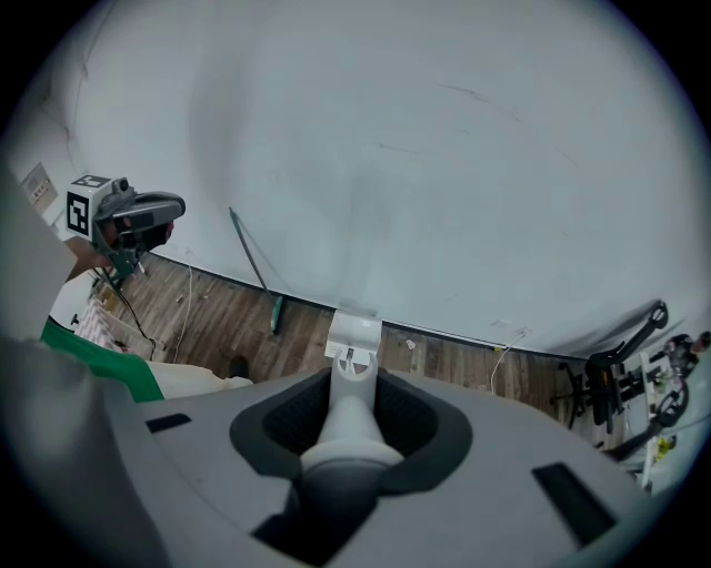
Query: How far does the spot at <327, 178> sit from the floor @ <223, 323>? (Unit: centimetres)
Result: 128.5 centimetres
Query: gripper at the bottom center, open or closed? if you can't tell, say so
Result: can't tell for sure from this view
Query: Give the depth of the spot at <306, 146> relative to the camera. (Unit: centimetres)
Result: Roughly 36.9 centimetres from the viewpoint.
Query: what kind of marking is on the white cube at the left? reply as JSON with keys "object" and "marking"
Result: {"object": "white cube", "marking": "black and white square fiducial marker"}
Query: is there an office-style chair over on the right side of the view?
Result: Yes, there's a black chair on the right.
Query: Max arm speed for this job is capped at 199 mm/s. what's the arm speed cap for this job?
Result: 199 mm/s
